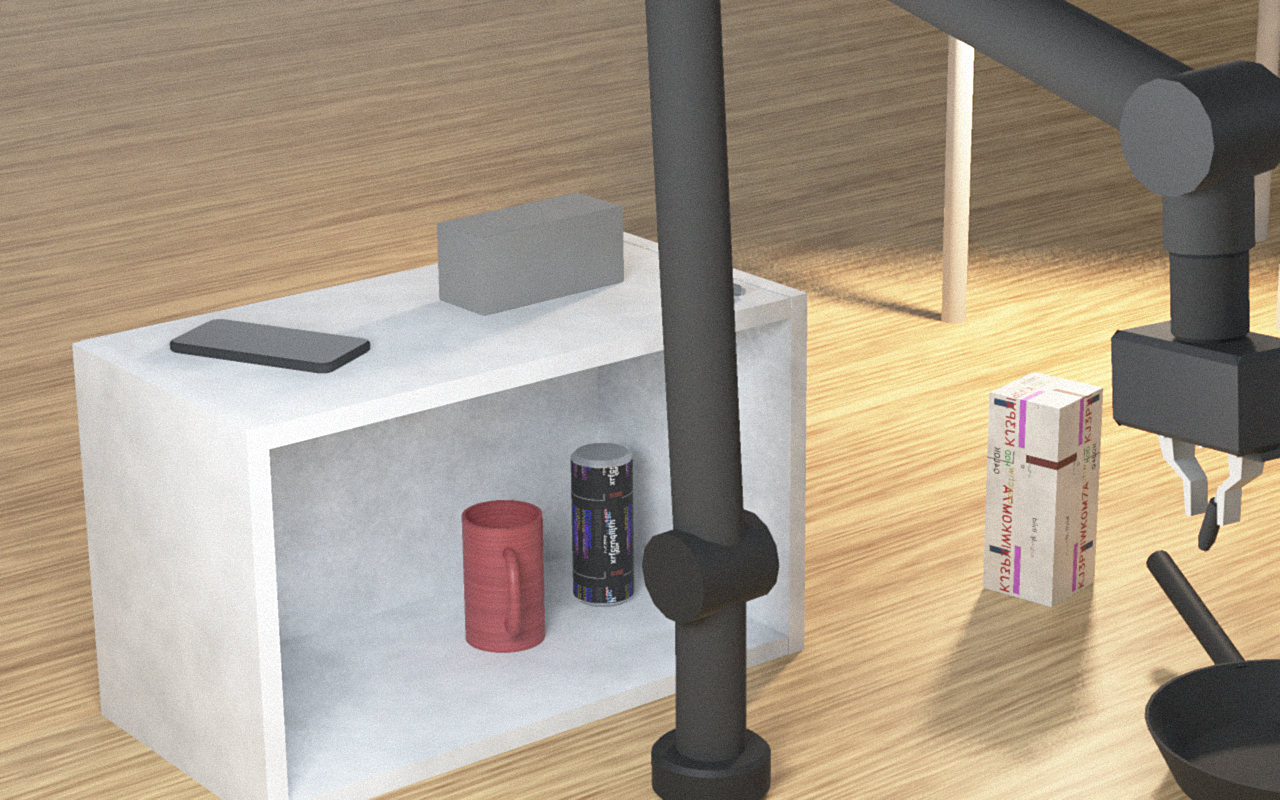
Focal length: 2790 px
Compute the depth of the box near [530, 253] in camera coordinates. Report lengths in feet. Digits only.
7.3
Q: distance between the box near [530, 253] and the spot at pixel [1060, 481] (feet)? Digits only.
1.7
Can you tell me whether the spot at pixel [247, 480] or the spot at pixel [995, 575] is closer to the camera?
spot at pixel [247, 480]
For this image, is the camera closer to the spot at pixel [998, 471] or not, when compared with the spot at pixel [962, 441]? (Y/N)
Y
